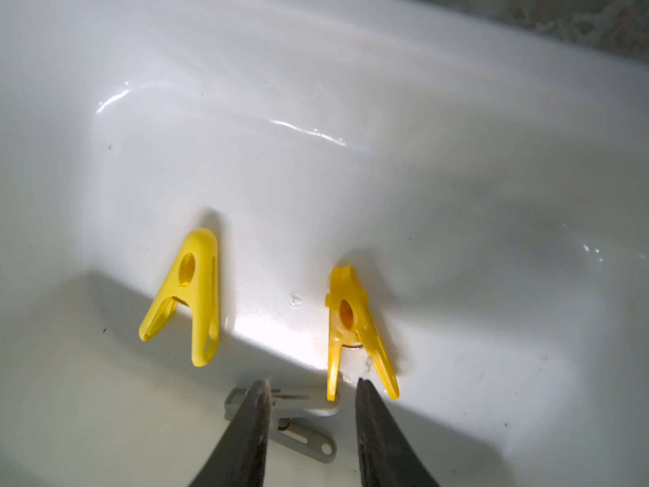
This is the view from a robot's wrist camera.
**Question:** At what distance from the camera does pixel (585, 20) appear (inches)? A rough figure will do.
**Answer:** 4 inches.

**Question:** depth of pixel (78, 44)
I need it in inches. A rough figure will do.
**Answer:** 4 inches.

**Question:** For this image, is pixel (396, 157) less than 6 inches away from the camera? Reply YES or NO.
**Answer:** YES.

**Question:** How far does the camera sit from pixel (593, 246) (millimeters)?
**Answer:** 105 millimeters.

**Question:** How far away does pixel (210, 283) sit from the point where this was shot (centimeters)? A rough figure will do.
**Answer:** 12 centimeters.

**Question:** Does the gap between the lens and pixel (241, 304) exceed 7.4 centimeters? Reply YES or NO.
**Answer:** YES.

